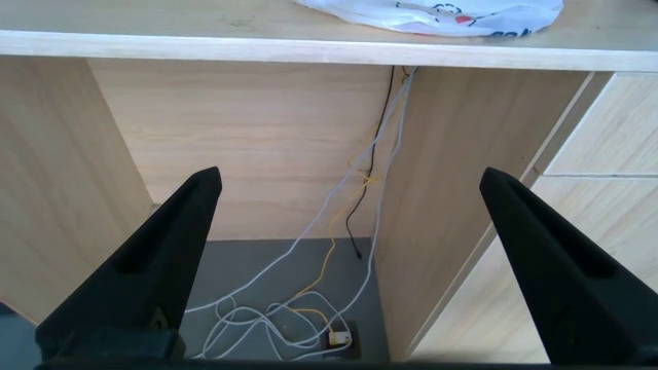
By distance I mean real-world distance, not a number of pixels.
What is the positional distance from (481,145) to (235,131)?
1.958 ft

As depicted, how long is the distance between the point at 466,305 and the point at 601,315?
619mm

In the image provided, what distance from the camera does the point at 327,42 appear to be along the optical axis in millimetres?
271

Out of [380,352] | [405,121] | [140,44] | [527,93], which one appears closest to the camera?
[140,44]

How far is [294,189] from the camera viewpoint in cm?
103.6

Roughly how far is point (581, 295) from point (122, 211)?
3.188ft

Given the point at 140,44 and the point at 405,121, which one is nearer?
the point at 140,44

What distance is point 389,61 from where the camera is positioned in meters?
0.281

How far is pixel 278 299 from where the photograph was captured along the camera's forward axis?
3.593 feet

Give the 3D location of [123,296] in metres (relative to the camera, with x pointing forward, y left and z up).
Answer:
(0.078, 0.048, -0.024)

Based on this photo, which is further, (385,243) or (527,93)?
(385,243)

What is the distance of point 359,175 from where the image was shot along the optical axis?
1001 millimetres

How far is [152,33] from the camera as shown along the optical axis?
10.49 inches

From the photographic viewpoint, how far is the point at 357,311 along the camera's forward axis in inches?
42.24

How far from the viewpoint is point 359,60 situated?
0.918ft

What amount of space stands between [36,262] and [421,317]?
0.769m

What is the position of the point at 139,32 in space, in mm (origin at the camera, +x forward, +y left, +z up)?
(267, 154, 130)

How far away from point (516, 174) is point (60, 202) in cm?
78.8

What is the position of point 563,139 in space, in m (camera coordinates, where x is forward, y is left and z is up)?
(0.364, -0.251, 0.059)

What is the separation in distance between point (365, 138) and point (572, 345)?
0.850 metres

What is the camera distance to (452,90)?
0.596m

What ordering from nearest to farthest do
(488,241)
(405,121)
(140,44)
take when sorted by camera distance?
(140,44) < (488,241) < (405,121)
